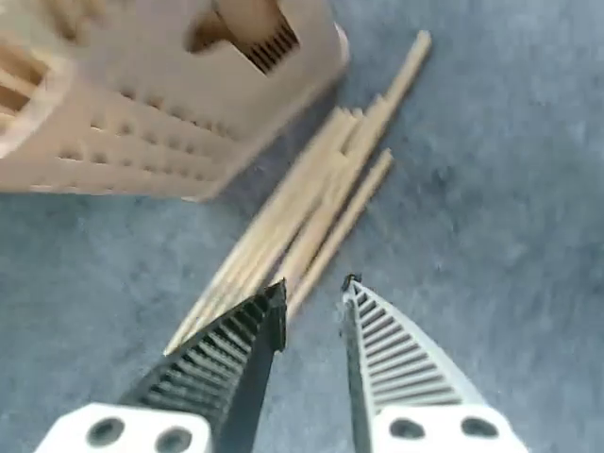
For this image, determine the depth of the spot at pixel (492, 28). In meters, please. 0.233 m
What depth would a depth sensor at the camera report for the spot at pixel (176, 17) in meters? 0.135 m
dist the spot at pixel (394, 152) to the spot at pixel (528, 282) in meters? 0.100 m
Depth estimate for the spot at pixel (394, 152), please. In meters, please. 0.246 m
Along the viewing direction, how far away is the spot at pixel (528, 282) in meters? 0.227 m
I'm wondering how far the spot at pixel (453, 276) is from the spot at pixel (176, 17). In meters, please. 0.186 m
The spot at pixel (453, 276) and the spot at pixel (222, 199): which of them is farther from the lens? the spot at pixel (222, 199)
